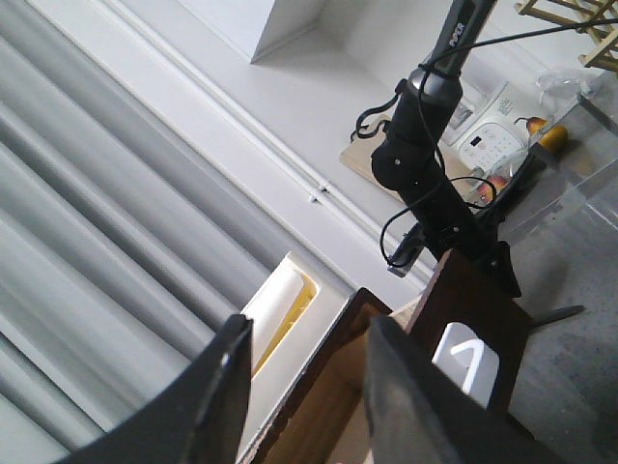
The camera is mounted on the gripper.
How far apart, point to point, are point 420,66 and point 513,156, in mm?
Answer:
Around 910 millimetres
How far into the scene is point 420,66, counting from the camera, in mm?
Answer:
Around 466 millimetres
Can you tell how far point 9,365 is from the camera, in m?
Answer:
Around 0.748 metres
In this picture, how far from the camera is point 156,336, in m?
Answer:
Around 0.867 metres
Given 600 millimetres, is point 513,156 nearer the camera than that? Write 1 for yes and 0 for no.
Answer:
0
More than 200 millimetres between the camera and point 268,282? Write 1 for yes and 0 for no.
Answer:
1
